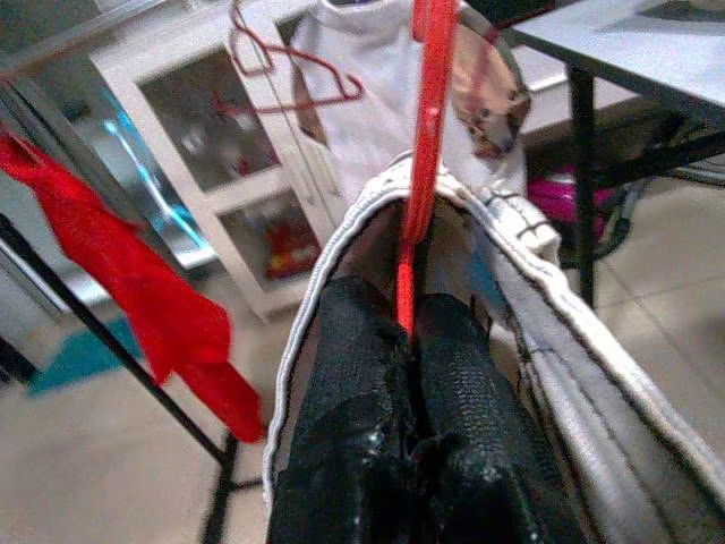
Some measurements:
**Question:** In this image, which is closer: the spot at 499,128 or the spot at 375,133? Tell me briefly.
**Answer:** The nearer one is the spot at 499,128.

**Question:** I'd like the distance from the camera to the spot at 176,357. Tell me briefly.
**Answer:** 0.730 m.

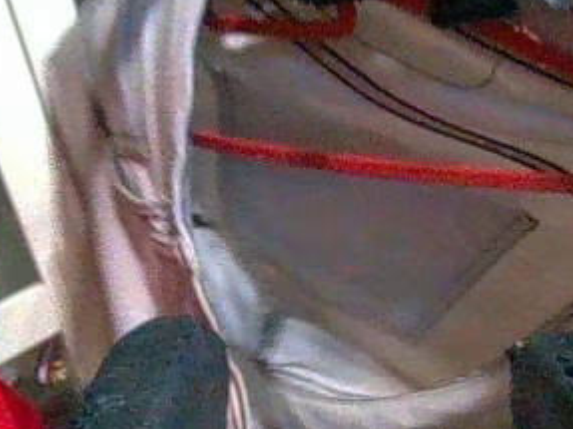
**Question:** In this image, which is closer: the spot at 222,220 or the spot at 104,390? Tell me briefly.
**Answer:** The nearer one is the spot at 104,390.

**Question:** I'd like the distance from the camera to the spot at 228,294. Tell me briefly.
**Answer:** 0.437 m.

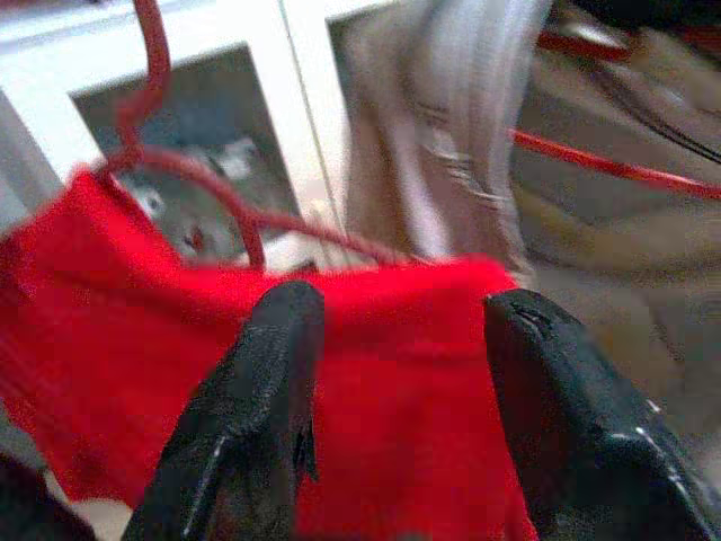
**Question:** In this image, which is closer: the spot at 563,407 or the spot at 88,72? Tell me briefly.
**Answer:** The nearer one is the spot at 563,407.

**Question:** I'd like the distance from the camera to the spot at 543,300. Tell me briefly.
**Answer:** 0.086 m.

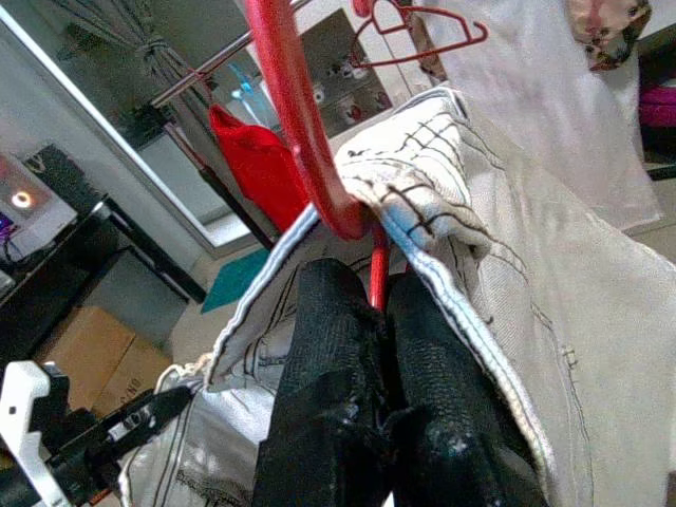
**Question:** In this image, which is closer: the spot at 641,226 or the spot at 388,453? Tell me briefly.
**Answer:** The nearer one is the spot at 388,453.

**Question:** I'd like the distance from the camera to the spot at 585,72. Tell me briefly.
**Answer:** 0.630 m.

